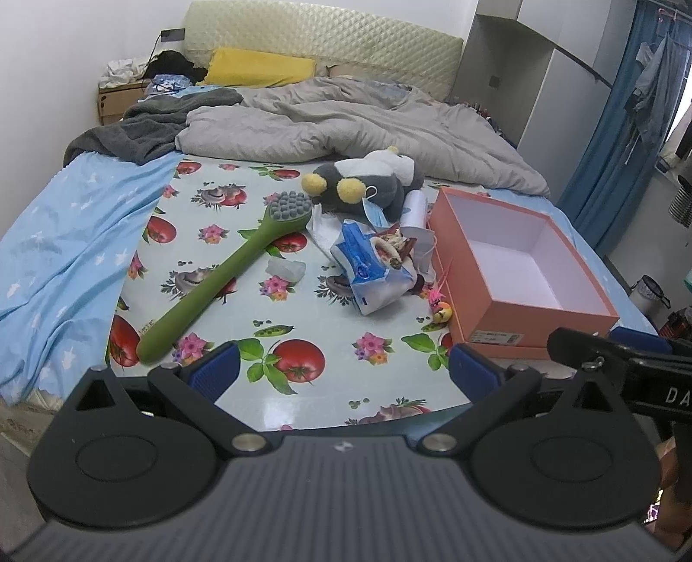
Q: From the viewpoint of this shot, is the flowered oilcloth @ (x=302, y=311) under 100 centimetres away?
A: Yes.
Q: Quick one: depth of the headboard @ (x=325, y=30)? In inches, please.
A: Its depth is about 64.8 inches.
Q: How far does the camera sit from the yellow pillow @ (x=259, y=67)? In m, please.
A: The camera is 1.579 metres from the yellow pillow @ (x=259, y=67).
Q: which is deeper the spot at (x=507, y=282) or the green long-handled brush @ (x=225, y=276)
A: The spot at (x=507, y=282) lies farther out.
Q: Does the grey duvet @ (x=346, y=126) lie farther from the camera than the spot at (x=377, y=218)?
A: Yes.
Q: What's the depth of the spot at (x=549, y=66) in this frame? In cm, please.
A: The camera is 148.4 centimetres from the spot at (x=549, y=66).
